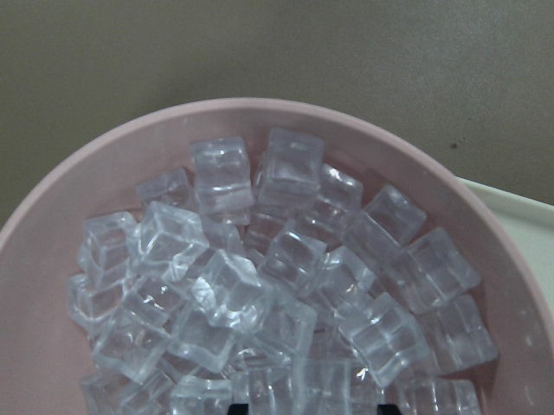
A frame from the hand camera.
(1) Pixel [235, 127] to pixel [310, 64], how far? [centimeters] Format: JSON
Solution: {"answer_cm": 10.9}
(2) Pixel [99, 397] is how far from the camera? [centimeters] Format: JSON
Solution: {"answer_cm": 17.0}
(3) Using depth, how far is pixel [444, 20] from pixel [109, 243]? [centimeters] Format: JSON
Solution: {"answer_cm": 20.8}
(4) depth from camera for pixel [492, 251]
[centimeters] Format: JSON
Solution: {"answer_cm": 12.7}
(5) Tell which is farther away: pixel [444, 20] or pixel [235, 127]. Format: JSON
Solution: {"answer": "pixel [444, 20]"}
(6) Need depth of pixel [310, 64] from the camera. [centimeters] Format: JSON
Solution: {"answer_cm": 23.0}
(7) camera to pixel [109, 243] distance pls
[centimeters] Format: JSON
Solution: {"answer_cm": 16.8}
(8) Range to pixel [413, 116]? [centimeters] Format: JSON
Solution: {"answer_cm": 22.1}
